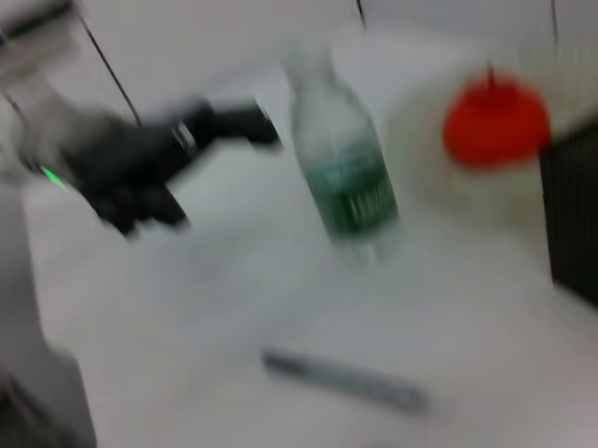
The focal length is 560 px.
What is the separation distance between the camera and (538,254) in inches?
15.01

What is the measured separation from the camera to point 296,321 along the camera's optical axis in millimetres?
403

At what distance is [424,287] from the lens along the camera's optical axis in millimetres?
390

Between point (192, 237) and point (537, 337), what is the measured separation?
322 mm

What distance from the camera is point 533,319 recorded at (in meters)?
0.341

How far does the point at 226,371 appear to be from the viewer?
15.28 inches

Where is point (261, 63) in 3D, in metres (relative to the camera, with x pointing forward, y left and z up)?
(0.865, 0.067, 0.247)

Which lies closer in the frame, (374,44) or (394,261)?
(394,261)

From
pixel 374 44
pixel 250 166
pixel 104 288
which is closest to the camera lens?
pixel 104 288

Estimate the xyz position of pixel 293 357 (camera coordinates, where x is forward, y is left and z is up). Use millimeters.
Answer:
(376, 8, -88)

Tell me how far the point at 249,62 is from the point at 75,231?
41.5 cm

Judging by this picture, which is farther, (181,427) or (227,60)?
(227,60)

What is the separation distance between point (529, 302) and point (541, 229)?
70mm

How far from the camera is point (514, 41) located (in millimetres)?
657

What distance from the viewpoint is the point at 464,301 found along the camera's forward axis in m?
0.368

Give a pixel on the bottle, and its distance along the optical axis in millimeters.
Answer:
(346, 177), 387 millimeters

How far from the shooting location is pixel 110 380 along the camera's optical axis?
0.419 metres

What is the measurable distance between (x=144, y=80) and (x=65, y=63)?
0.109m
